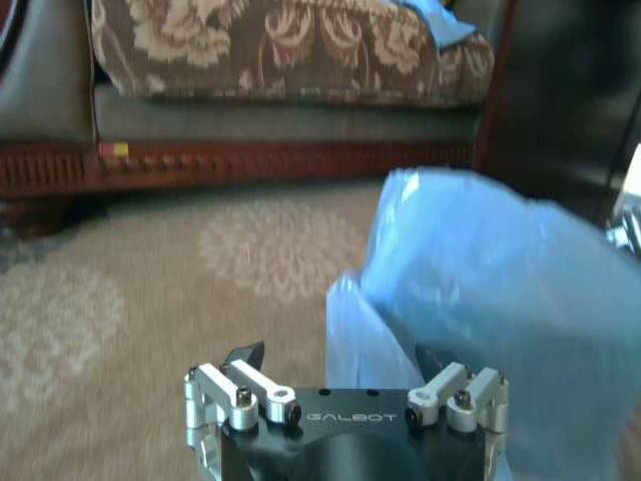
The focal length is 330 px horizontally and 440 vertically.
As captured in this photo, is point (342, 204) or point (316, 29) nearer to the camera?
point (316, 29)

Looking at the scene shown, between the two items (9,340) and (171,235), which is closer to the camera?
(9,340)

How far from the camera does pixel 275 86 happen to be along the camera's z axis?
2.674ft

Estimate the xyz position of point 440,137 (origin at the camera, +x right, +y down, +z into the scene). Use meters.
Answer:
(0.460, -0.321, 1.314)

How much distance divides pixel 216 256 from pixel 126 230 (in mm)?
239

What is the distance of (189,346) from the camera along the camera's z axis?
1.754ft

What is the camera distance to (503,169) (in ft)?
2.766

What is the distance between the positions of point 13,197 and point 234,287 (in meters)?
0.482

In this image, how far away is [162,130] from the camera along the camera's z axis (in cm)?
77.9

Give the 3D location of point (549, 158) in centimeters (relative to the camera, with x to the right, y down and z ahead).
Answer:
(52.8, -15.1, 76.7)

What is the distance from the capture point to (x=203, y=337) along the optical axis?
0.555 meters

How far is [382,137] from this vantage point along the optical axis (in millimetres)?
1152

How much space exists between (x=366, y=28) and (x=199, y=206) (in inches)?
23.95

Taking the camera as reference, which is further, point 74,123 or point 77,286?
point 74,123

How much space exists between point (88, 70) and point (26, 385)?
477mm

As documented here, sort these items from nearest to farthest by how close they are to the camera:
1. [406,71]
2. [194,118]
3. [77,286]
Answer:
[77,286]
[194,118]
[406,71]

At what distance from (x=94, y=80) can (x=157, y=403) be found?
0.546 metres

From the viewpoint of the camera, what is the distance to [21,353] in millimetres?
478

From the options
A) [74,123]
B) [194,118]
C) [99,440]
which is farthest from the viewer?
[194,118]

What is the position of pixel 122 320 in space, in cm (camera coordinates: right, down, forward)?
(-35.1, 9.9, 55.9)

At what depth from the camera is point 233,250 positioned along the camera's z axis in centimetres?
79.3

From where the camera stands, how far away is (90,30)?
643 mm

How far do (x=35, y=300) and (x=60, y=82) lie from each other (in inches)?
12.85
